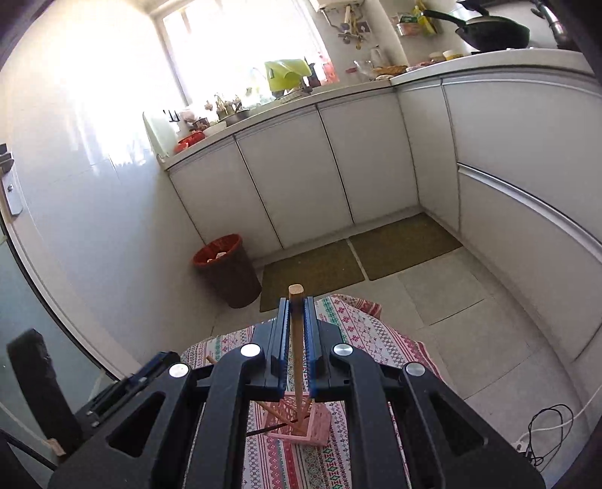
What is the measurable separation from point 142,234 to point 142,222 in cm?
5.0

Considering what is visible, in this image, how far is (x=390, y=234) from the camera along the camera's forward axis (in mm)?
1156

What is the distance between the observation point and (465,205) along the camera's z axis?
27.63 inches

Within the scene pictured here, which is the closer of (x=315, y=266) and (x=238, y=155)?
(x=238, y=155)

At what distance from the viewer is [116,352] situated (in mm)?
381

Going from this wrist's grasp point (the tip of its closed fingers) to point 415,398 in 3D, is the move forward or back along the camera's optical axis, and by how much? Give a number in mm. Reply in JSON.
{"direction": "back", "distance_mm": 80}

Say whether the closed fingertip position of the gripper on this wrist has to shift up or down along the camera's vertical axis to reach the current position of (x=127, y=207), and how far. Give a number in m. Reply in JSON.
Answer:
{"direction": "up", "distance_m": 0.188}

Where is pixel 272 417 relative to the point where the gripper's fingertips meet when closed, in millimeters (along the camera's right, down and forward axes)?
(-37, 212, 146)

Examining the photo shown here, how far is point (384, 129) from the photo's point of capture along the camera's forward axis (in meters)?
0.944

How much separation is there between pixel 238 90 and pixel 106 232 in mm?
1316

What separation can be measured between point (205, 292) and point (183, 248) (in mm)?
245

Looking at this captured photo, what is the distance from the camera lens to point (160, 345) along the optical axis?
0.645 metres

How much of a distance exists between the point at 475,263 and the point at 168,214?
1.368 m

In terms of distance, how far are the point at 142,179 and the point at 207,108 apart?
0.870 metres

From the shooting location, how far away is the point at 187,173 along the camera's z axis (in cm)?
101.2

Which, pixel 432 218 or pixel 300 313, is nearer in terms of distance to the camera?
pixel 300 313

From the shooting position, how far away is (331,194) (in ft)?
3.641

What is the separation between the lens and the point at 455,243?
90.4 centimetres

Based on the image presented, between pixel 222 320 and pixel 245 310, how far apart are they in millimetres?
132

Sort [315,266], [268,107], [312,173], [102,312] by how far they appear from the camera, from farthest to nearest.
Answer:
[268,107], [315,266], [312,173], [102,312]

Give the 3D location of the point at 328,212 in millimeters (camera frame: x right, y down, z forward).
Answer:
(160, -183, 1163)

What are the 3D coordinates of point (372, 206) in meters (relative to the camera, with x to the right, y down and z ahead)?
(0.394, -0.220, 1.154)

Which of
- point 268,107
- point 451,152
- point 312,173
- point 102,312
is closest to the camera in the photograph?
point 102,312

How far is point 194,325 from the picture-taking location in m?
0.885

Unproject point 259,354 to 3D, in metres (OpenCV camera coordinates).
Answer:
(-0.012, 0.035, 0.071)

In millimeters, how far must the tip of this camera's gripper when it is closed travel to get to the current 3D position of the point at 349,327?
394

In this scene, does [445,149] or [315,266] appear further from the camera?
[315,266]
